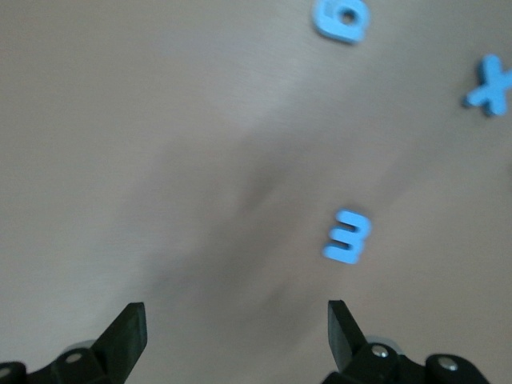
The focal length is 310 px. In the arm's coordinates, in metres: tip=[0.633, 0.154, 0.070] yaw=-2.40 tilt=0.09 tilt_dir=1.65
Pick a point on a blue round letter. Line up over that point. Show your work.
Blue round letter: pixel (342, 17)
Where the gripper would land: (248, 252)
Error right in the image ≈ 0.065 m
Error up in the image ≈ 0.164 m
Image right, in the arm's axes = (cos(yaw), sin(yaw)) = (cos(-2.40), sin(-2.40)) = (-0.737, -0.675)
Image up, in the arm's axes = (-sin(yaw), cos(yaw)) = (0.675, -0.737)
Move = error right * image right + error up * image up = 0.065 * (-0.737, -0.675) + 0.164 * (0.675, -0.737) = (0.063, -0.165) m
New position = tip + move = (0.633, 0.154) + (0.063, -0.165) = (0.696, -0.011) m
Length of the move = sqrt(0.063^2 + (-0.165)^2) = 0.177 m
Already lined up (within 0.02 m)? 0.177 >= 0.02, so no
